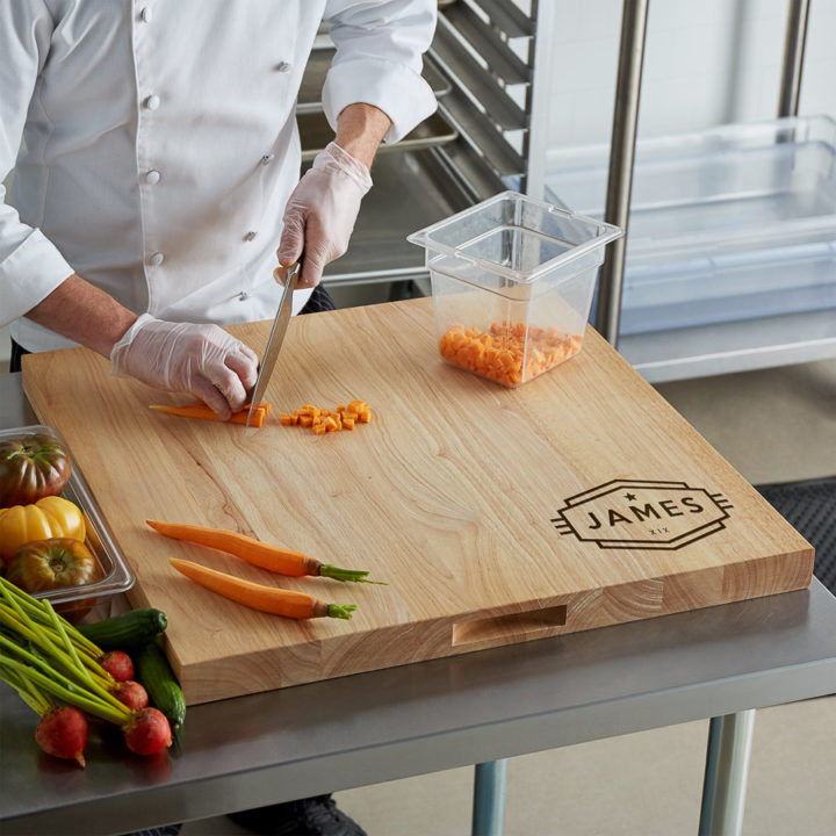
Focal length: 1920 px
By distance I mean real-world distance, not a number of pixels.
Q: Length of the straight line joining the point at (603,116) and the point at (345,590)? Round it.
A: 2.2 m
Q: Which one is more in the foreground, the point at (603,116) or the white latex glove at (188,361)?
A: the white latex glove at (188,361)
Q: which one is more distant the chef knife at (275,332) or the metal tray at (410,142)
A: the metal tray
Q: whats closer to the camera the carrot with green top at (257,550) or the clear plastic container at (512,285)
A: the carrot with green top
